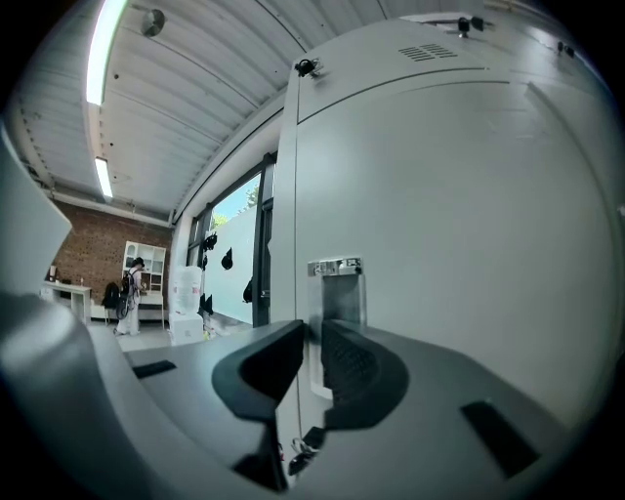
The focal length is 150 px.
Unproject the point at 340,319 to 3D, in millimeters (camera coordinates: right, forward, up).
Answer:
(21, 101, -53)

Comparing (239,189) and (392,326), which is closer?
(392,326)

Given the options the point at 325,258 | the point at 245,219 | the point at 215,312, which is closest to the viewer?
the point at 325,258

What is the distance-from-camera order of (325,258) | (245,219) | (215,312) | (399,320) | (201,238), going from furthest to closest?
1. (201,238)
2. (215,312)
3. (245,219)
4. (325,258)
5. (399,320)

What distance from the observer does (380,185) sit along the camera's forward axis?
90mm

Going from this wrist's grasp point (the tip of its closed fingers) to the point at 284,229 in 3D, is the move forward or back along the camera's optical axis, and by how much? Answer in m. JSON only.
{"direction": "forward", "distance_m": 0.025}

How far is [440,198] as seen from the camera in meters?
0.068

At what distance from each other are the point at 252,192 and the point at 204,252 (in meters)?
1.392

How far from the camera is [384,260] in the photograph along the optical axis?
0.270 feet

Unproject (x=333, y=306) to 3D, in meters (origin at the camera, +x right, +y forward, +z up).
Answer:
(0.016, 0.104, -0.043)

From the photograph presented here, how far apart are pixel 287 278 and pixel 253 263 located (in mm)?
1191

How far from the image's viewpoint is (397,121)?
8.7 cm

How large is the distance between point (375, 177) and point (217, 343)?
140 millimetres

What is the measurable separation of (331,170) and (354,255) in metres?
0.073

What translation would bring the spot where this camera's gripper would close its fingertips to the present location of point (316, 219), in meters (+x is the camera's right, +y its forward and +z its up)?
(0.011, 0.008, 0.075)

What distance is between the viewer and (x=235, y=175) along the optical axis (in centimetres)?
175.1

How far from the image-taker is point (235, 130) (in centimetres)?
133.0

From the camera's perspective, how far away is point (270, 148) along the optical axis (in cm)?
141.4

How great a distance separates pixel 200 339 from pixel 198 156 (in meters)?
2.314

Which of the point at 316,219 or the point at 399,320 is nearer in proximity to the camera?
the point at 399,320

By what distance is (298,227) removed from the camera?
123 millimetres

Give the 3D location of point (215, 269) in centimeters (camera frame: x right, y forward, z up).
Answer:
(-134.7, 184.2, -30.0)

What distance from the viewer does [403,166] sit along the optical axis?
82mm

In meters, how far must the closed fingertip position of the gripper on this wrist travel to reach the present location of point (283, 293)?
0.026

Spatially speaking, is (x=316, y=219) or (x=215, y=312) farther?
(x=215, y=312)

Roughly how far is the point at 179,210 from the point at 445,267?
4.059m

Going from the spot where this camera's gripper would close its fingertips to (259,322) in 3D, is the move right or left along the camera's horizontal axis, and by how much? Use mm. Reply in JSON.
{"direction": "left", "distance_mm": 426}
